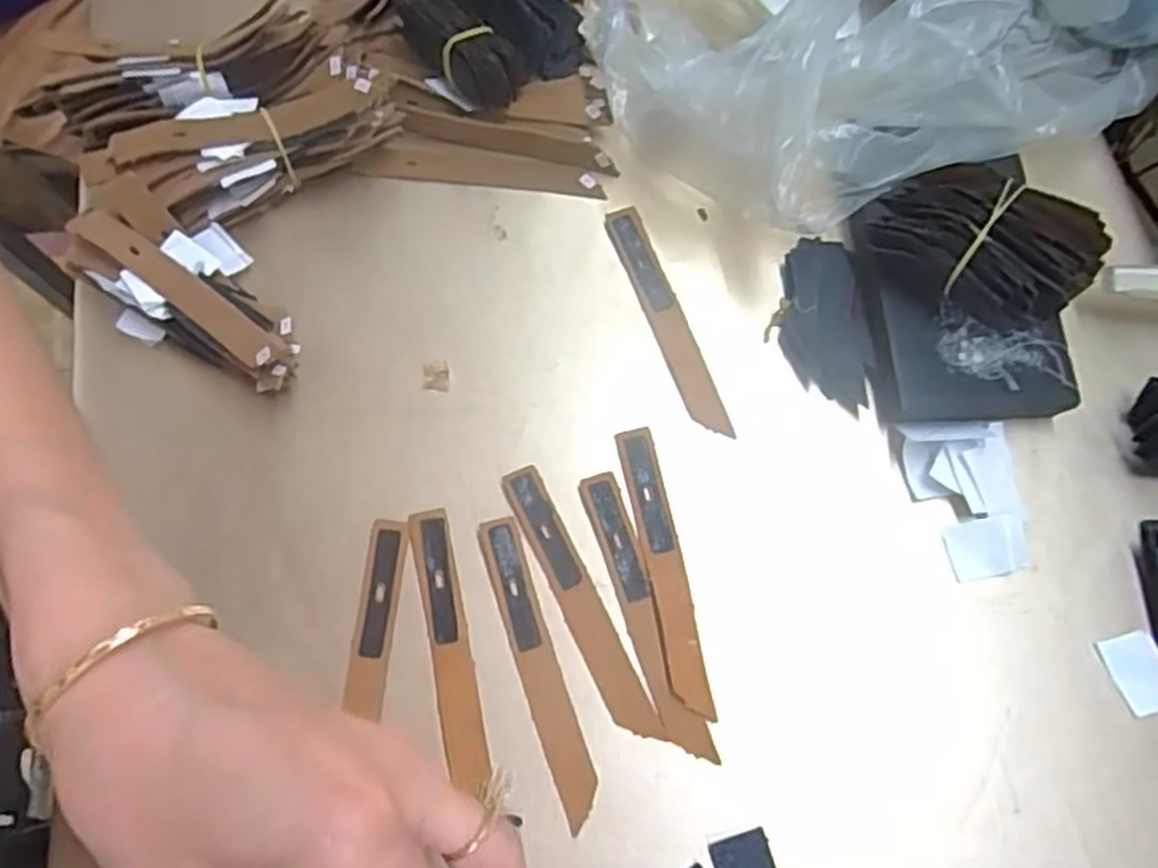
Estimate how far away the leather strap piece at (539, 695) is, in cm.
33.4
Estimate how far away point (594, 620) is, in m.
0.339
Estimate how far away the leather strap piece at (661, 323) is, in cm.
38.2
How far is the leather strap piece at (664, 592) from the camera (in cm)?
34.5
